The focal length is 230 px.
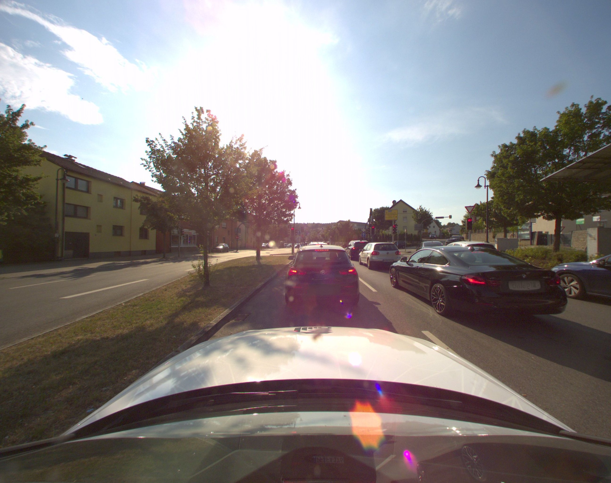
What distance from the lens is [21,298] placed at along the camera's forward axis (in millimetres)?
6564

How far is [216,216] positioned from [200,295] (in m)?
2.68

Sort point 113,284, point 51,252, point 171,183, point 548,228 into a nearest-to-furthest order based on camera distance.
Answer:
point 171,183, point 113,284, point 51,252, point 548,228

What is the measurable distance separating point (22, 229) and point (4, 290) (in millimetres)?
11889

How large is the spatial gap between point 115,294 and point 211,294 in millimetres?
3265

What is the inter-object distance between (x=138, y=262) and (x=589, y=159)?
2745 cm

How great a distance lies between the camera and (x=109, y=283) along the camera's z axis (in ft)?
29.5

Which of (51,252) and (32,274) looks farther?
(51,252)

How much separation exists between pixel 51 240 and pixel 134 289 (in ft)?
53.8

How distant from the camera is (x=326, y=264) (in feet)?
16.3

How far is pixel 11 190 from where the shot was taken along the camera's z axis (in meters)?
11.4

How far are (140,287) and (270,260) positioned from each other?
33.1ft

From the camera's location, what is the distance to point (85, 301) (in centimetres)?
601

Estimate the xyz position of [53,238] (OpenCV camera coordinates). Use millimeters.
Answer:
(-19066, -109, 17037)

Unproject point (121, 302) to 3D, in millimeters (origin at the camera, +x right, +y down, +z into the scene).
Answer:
(-4499, 1477, 5454)

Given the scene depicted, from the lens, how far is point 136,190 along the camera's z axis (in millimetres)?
24621

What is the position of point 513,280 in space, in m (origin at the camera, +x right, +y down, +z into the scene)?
(3.44, 0.66, 3.85)

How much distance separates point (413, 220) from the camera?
67355mm

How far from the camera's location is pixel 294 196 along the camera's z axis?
16.8 metres

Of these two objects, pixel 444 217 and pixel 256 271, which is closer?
pixel 256 271

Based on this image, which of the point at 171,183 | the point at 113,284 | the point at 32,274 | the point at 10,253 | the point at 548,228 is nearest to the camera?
the point at 171,183

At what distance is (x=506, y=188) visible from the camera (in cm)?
1298

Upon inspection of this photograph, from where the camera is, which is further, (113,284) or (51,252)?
(51,252)
